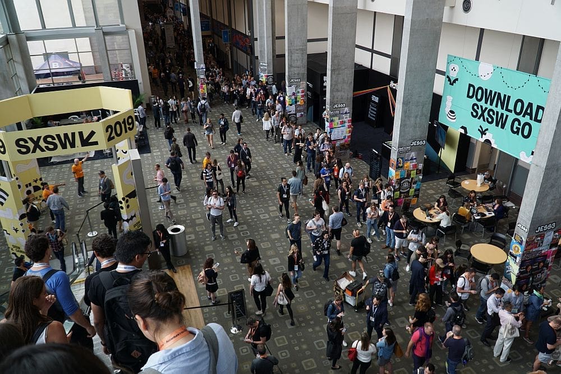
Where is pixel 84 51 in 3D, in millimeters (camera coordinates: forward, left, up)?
(22781, 10097, 6983)

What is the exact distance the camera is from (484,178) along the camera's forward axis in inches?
543

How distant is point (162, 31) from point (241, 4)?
1649 cm

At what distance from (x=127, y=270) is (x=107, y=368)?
252 cm

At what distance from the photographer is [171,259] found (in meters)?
11.6

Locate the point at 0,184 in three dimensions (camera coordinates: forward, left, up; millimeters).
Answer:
(10445, 6636, 53)

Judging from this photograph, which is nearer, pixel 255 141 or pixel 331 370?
pixel 331 370

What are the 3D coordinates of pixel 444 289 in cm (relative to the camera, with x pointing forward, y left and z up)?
(1003, -373, -233)

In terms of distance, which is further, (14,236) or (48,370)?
(14,236)

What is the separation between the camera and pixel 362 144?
19578 millimetres

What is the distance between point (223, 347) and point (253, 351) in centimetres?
560

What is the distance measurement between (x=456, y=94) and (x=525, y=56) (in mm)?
2042

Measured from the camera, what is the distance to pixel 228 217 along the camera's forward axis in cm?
1354

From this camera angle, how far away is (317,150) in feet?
53.0

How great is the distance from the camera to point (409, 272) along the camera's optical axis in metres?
10.9

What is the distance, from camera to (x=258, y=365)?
669 cm

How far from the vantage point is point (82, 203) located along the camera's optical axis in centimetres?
1461

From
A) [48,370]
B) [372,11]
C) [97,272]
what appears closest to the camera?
[48,370]

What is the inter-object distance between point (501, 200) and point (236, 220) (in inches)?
294

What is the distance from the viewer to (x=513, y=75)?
10.6 metres

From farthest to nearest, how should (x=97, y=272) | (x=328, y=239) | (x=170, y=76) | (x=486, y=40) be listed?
(x=170, y=76) > (x=486, y=40) > (x=328, y=239) > (x=97, y=272)

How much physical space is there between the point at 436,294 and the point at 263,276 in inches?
151

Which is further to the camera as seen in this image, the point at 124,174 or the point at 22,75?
the point at 22,75
